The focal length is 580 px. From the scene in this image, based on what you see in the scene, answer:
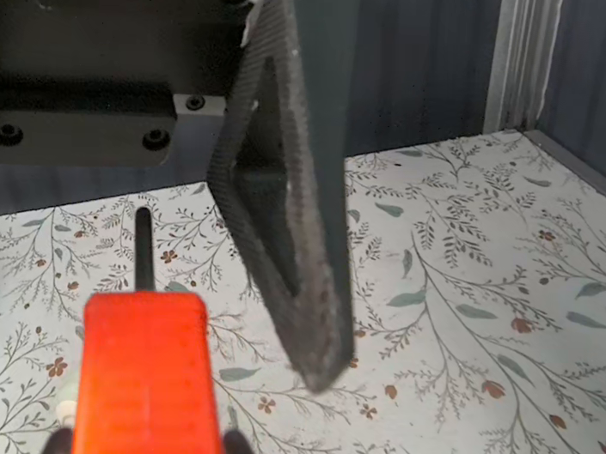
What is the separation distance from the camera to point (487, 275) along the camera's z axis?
0.61m

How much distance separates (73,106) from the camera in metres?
0.14

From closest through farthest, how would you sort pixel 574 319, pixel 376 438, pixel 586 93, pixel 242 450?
pixel 242 450, pixel 376 438, pixel 574 319, pixel 586 93

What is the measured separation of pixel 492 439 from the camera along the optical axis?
483 mm

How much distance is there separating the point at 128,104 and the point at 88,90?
1.1cm

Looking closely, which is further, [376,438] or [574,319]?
[574,319]

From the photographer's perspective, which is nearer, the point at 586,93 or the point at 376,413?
the point at 376,413

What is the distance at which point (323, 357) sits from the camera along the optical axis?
0.10m

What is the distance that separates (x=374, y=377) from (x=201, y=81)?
398mm

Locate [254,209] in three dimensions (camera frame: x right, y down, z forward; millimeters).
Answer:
(-13, -4, 142)

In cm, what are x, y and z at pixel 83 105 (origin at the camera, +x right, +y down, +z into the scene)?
(-5.6, -2.9, 13.8)

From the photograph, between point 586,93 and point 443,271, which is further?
point 586,93

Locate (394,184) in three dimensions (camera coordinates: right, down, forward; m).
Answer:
(0.098, -0.051, 0.722)

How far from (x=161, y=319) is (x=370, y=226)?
0.58 metres

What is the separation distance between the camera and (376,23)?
0.74 m

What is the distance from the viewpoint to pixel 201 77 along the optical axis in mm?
152

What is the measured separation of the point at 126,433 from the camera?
7.6 centimetres

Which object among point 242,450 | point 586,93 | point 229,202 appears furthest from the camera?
point 586,93

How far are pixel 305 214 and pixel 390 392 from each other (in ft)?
1.38

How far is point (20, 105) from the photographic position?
0.13 meters

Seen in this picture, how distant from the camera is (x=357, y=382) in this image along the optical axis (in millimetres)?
511

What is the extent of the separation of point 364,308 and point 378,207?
148 millimetres

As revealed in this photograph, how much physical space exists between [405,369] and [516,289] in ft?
0.47
